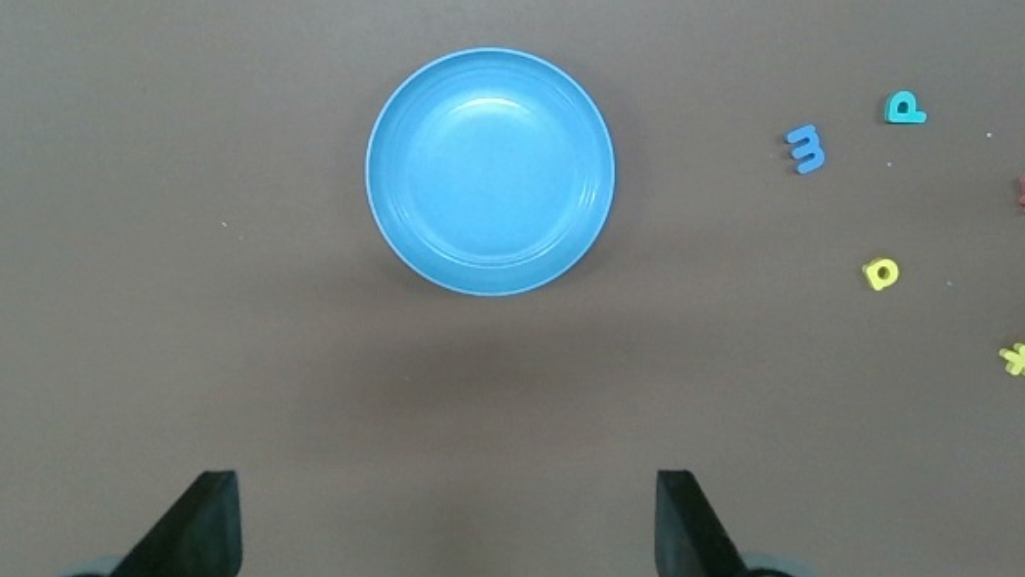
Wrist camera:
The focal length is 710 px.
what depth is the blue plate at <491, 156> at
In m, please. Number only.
0.577

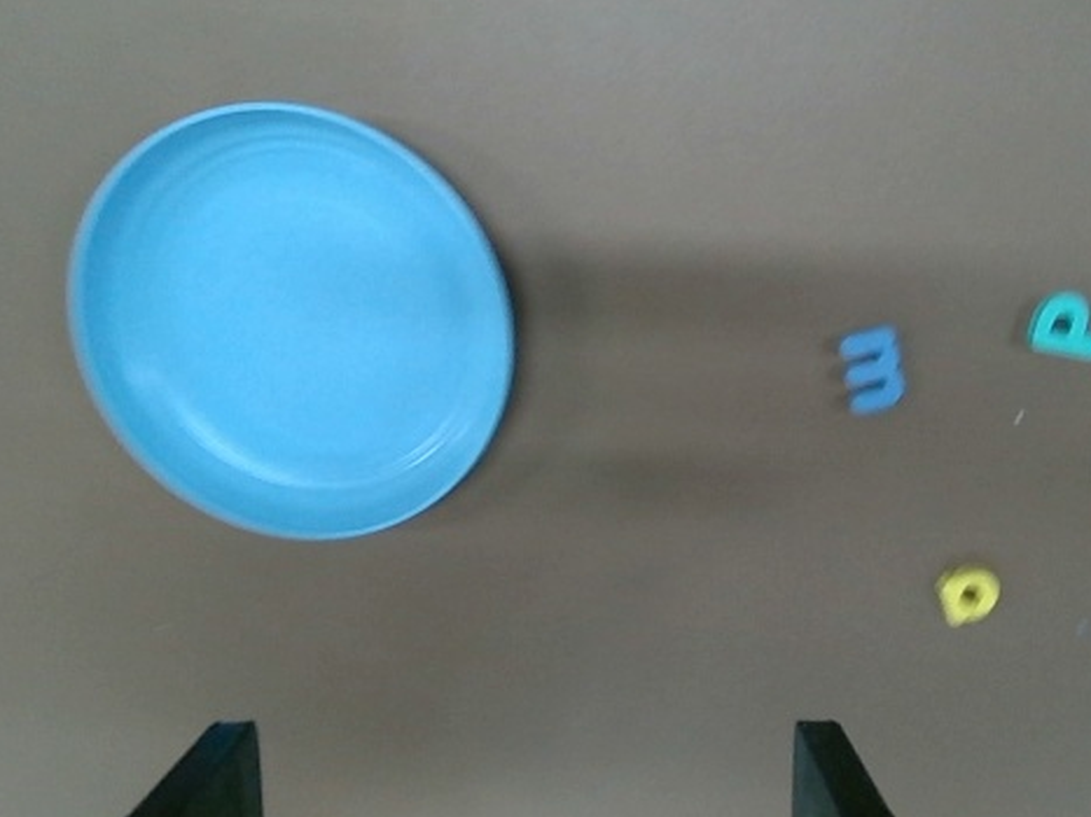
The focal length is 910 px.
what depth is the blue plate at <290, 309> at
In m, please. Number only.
0.414

